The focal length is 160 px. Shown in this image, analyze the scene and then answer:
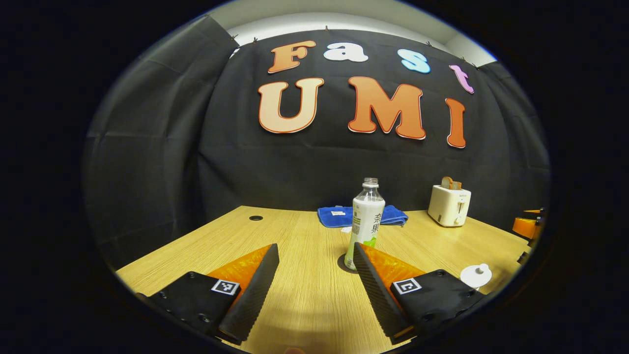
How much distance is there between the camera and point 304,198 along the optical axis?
716 millimetres

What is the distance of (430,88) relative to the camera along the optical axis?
20.27 inches

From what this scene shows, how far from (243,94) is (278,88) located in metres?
0.199

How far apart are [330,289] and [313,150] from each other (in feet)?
1.904

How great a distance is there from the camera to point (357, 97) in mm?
584

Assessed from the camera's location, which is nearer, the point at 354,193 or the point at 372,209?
the point at 372,209

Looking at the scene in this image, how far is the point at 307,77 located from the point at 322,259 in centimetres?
82.7

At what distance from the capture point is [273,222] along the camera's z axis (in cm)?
55.8

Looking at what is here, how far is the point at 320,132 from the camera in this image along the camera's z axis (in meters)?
0.643

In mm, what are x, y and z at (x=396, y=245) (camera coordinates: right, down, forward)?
(240, 218, 388)

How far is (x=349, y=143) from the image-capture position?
64.1 centimetres

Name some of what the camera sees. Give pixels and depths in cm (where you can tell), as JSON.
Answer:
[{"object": "knob", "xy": [483, 268]}, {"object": "dark round coaster", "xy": [341, 264], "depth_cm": 31.0}, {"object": "folded blue cloth", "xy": [333, 218], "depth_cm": 58.6}, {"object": "white toaster", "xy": [448, 204], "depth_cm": 44.7}, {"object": "wooden table", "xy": [304, 295], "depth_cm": 20.6}]

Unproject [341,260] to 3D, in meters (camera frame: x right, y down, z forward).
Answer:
(0.061, 0.216, 0.329)

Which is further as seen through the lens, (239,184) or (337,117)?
(239,184)

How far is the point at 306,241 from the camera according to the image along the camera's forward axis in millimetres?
430

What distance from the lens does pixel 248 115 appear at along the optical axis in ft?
2.188

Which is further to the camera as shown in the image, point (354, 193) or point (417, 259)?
point (354, 193)

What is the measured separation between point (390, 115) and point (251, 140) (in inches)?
25.73
